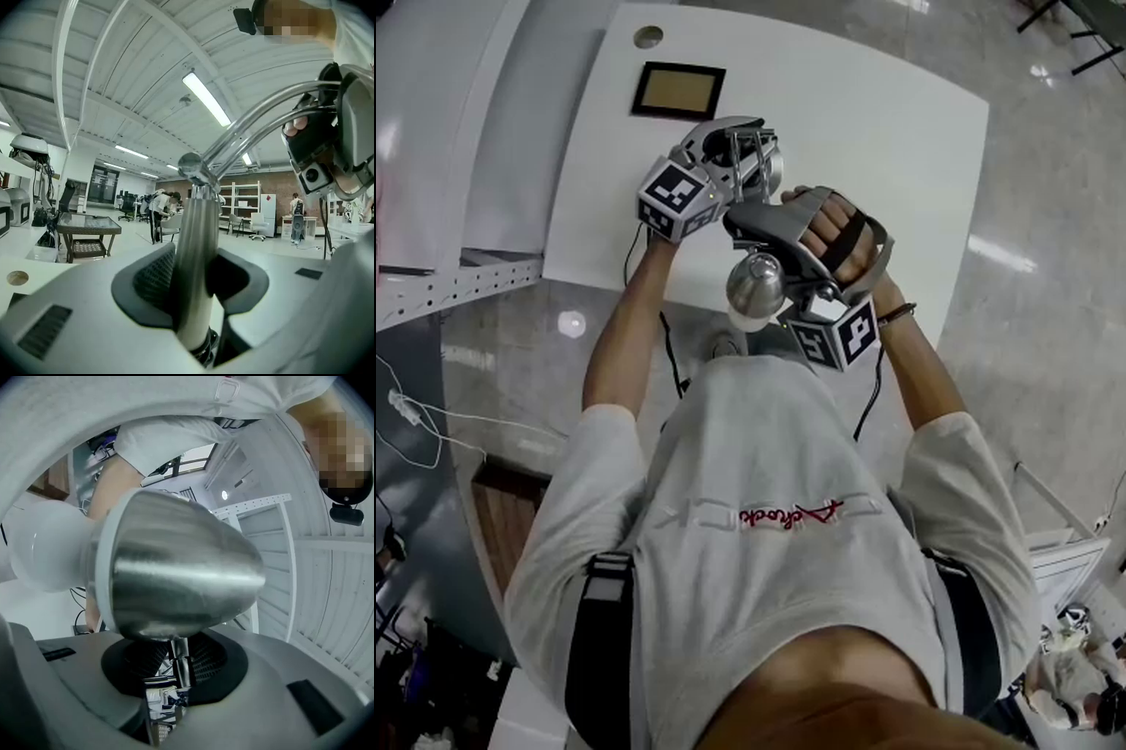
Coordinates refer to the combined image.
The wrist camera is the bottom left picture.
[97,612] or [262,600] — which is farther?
[262,600]

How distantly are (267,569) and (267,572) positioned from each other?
0.105 ft

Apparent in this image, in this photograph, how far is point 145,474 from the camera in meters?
0.15

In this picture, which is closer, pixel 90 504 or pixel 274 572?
pixel 90 504

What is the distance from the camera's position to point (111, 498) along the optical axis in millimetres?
127

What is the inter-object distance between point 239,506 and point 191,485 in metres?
6.87

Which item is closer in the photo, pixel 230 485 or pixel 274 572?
pixel 274 572

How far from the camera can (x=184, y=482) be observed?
223.55 inches

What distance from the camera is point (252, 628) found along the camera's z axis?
621 mm

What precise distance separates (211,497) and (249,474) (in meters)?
3.15

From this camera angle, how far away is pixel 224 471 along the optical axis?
4.25 m

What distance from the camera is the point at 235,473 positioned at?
382.5 centimetres

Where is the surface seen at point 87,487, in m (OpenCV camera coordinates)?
(-1.542, -1.218, 1.135)

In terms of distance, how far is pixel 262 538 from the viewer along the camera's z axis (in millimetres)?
846

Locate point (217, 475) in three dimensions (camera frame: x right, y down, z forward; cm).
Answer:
(169.7, -462.5, 490.6)

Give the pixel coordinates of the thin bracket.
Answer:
(178,651)

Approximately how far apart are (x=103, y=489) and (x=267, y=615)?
158.8 cm

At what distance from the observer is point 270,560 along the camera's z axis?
32.58 inches
